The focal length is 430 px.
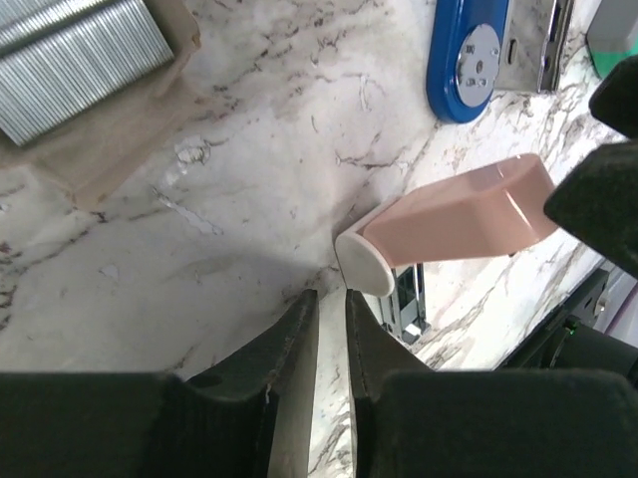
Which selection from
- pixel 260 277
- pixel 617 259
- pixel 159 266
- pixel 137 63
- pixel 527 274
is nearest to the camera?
pixel 617 259

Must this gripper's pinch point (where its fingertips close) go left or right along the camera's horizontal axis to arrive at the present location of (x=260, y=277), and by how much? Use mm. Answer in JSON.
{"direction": "left", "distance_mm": 22}

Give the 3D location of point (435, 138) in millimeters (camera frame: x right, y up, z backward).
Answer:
(46, 39, -168)

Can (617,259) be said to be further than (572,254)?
No

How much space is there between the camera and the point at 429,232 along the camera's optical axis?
10.7 centimetres

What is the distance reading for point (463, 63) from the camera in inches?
5.87

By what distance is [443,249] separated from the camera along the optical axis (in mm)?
105

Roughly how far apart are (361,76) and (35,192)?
9.2 cm

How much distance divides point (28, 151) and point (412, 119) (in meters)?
0.117

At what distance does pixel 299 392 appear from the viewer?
9.9 centimetres

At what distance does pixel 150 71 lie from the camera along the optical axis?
0.091 m

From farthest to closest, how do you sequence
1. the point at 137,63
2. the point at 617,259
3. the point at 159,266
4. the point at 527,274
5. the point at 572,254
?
the point at 572,254 > the point at 527,274 > the point at 159,266 > the point at 137,63 > the point at 617,259

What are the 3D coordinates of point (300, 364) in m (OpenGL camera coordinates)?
(-0.004, -0.028, -0.097)

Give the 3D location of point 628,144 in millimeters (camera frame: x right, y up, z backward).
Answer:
(47, 14, -62)

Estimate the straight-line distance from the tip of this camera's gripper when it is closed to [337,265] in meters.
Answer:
0.013

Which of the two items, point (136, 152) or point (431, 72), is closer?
point (136, 152)

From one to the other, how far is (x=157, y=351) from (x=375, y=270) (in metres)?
0.066

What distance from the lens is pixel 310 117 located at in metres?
0.128

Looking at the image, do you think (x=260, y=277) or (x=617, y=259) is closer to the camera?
(x=617, y=259)

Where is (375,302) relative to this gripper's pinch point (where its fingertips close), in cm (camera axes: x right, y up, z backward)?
(1.6, -0.2, -0.2)

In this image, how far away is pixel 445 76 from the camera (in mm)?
148

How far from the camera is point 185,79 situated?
0.100 m

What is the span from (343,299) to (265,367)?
0.279 ft

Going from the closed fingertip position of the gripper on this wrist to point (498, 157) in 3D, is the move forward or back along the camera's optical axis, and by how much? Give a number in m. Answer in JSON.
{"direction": "forward", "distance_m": 0.055}

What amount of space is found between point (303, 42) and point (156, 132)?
4.7 centimetres

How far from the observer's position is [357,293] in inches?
5.38

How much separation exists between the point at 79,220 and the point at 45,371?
3.7 centimetres
